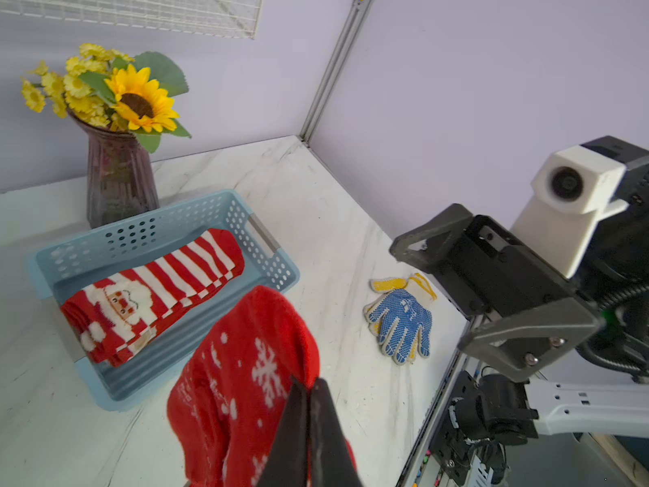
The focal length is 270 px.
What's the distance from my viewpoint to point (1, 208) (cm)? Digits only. 38.6
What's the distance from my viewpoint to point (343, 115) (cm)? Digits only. 82.3
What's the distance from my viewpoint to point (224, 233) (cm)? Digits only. 48.3
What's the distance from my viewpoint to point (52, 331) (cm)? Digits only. 34.1
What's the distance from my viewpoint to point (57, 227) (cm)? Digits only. 40.8
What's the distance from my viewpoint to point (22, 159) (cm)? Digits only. 40.8
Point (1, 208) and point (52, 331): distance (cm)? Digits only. 20.8
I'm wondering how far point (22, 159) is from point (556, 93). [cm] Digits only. 94.5
